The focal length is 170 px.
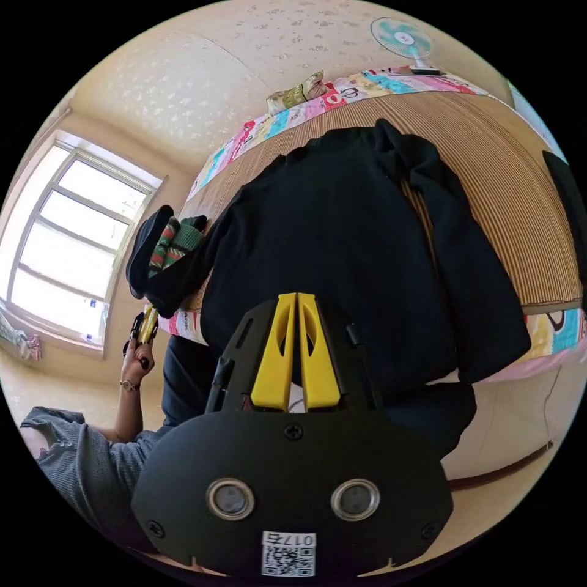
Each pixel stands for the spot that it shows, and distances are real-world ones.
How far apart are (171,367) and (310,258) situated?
1.852 feet

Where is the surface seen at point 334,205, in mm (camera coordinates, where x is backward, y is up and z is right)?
(-261, 160, 72)

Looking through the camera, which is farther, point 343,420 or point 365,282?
point 365,282

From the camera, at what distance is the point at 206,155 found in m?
1.289

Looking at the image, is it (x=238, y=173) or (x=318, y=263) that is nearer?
(x=318, y=263)

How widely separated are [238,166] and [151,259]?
1.925 feet

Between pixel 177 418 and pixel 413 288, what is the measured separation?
0.605m

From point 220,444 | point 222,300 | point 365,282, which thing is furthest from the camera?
point 222,300

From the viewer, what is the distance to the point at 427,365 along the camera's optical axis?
143 mm

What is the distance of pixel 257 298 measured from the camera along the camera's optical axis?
305mm

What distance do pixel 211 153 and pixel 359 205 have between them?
1969 mm

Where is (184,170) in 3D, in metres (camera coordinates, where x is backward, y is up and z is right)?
(-1.428, 1.515, -1.267)

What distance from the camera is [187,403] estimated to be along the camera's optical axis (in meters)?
0.382

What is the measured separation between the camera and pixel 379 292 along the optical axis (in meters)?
0.192

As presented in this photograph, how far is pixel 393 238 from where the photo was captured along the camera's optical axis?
0.190 meters

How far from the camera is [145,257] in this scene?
17.13 inches

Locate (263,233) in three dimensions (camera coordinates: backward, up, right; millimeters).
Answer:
(-348, 141, -62)

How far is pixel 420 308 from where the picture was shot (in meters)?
0.158

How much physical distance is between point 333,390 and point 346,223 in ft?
0.799

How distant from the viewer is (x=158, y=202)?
1.284 m

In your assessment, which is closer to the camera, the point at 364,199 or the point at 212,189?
the point at 364,199

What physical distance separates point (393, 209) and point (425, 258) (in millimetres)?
84

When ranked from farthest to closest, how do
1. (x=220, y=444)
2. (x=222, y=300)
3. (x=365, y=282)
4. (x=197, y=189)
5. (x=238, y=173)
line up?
(x=197, y=189), (x=238, y=173), (x=222, y=300), (x=365, y=282), (x=220, y=444)
